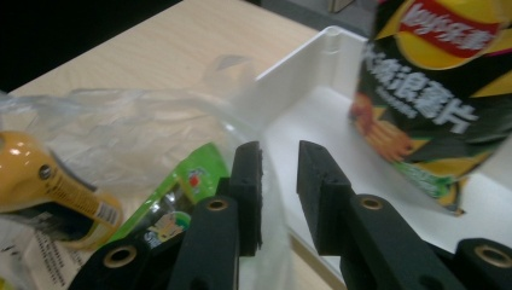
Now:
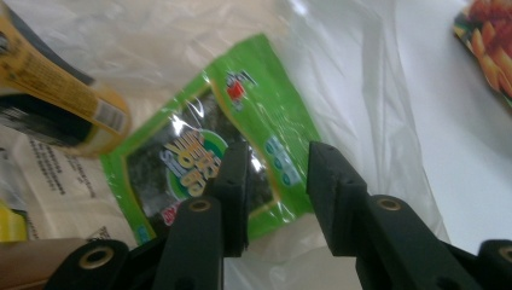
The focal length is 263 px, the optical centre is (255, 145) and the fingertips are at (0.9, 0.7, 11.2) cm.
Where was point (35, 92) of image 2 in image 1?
[60, 199]
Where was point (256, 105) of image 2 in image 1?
[208, 188]
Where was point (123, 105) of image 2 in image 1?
[117, 204]
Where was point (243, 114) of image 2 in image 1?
[200, 195]
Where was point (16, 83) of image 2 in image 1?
[50, 195]
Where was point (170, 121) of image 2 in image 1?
[152, 209]
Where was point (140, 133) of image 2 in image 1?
[129, 222]
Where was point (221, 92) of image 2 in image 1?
[185, 183]
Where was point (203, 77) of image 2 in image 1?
[173, 175]
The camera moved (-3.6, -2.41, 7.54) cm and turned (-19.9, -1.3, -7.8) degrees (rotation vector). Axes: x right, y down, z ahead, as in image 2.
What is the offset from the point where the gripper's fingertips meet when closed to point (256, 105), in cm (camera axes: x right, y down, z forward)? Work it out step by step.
Match in image 1: (208, 188)
Lens distortion: small
Corrected for the turn = (208, 188) rotated by (19.9, 1.3, 7.8) degrees = (215, 90)
Shift in x = 215 - 256 = -41 px
Pixels from centre = 215 - 255 = -40 px
Depth = (focal length * move right - pixels from centre * move ahead) / shift = (263 * (-3.6) - (-40) * 7.54) / (-41) = (-946.8 - (-301.6)) / (-41) = -645.2 / (-41) = 15.7 cm
Right of the camera = (x - centre x) * depth / focal length = (256 - 255) * 15.7 / 263 = 0.1 cm
Down from the camera = (y - centre y) * depth / focal length = (105 - 145) * 15.7 / 263 = -2.4 cm
Offset = (right, down, depth) - fingertips = (0.1, -2.4, 15.7) - (0.9, 0.7, 11.2) = (-0.8, -3.1, 4.5) cm
Between the fingers? no
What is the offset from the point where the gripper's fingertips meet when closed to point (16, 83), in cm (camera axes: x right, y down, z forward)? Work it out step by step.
Match in image 1: (50, 195)
Lens distortion: small
Corrected for the turn = (50, 195) rotated by (19.9, 1.3, 7.8) degrees = (58, 75)
Shift in x = 58 - 16 = 42 px
Pixels from centre = 58 - 255 = -197 px
Depth = (focal length * move right - pixels from centre * move ahead) / shift = (263 * (-3.6) - (-197) * 7.54) / 42 = (-946.8 - (-1485.38)) / 42 = 538.58 / 42 = 12.8 cm
Right of the camera ≈ -11.8 cm
Down from the camera ≈ -3.0 cm
Offset = (right, down, depth) - fingertips = (-11.8, -3.0, 12.8) - (0.9, 0.7, 11.2) = (-12.7, -3.7, 1.6) cm
Between the fingers? no
